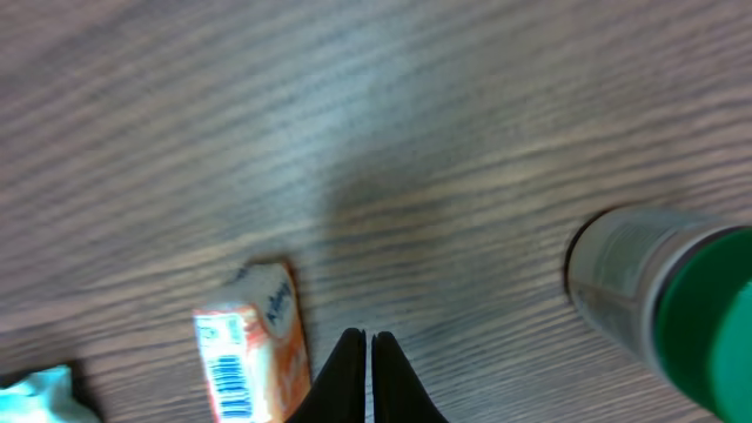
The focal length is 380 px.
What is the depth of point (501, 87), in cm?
17.6
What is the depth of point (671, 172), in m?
0.183
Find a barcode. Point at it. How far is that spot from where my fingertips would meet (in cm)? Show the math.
Where the fingertips would meet: at (372, 349), depth ≈ 9.5 cm
Barcode: at (228, 375), depth ≈ 13.7 cm
Forward = object depth - fingertip depth = 13.7 - 9.5 = 4.2 cm
Right of the fingertips ≈ -5.2 cm
Down from the fingertips ≈ 2.5 cm
Total distance = √(forward² + right² + down²) = √(4.2² + (-5.2)² + 2.5²) = 7.1 cm
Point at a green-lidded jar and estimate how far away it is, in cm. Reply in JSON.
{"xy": [659, 263], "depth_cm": 13.2}
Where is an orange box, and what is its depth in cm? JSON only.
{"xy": [247, 321], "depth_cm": 13.6}
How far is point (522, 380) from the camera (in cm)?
19.8
